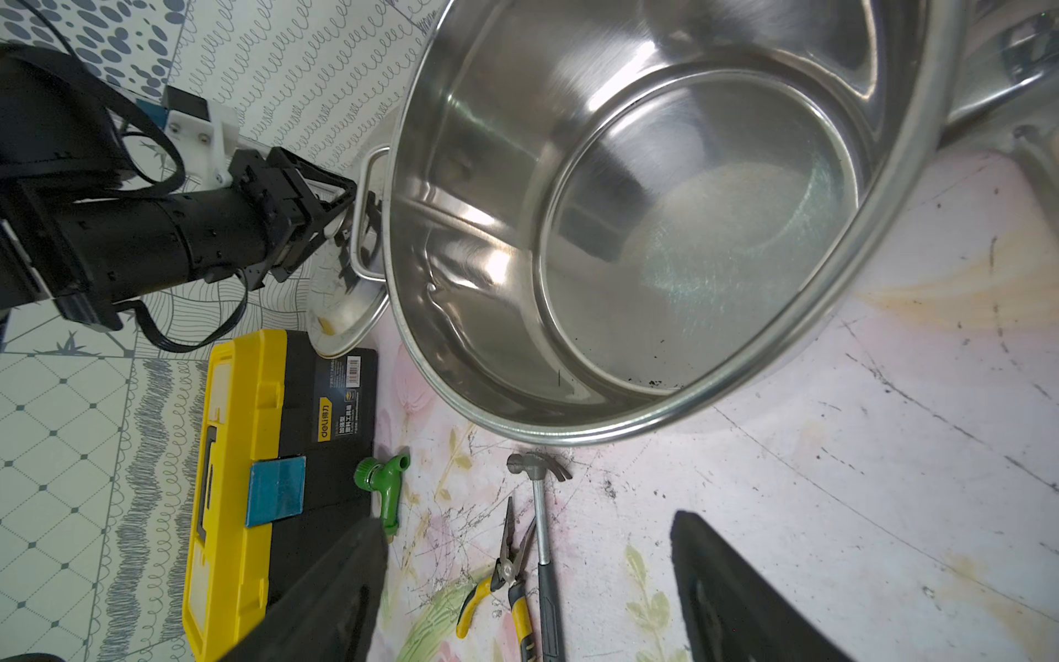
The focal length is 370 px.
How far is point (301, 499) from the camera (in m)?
0.457
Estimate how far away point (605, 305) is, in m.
0.325
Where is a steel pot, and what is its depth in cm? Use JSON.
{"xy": [652, 173], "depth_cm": 31.0}
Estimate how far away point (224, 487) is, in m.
0.416
